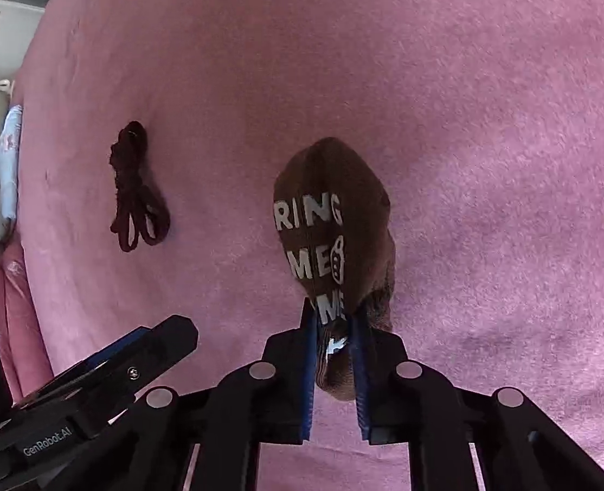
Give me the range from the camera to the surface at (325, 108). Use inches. 5.3in
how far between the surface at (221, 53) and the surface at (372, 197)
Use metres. 0.141m
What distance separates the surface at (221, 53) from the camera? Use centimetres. 17.1cm
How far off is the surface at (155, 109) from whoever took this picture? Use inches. 8.5in
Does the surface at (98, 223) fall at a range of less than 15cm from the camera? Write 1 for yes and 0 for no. 0
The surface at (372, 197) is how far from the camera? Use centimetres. 10.1cm
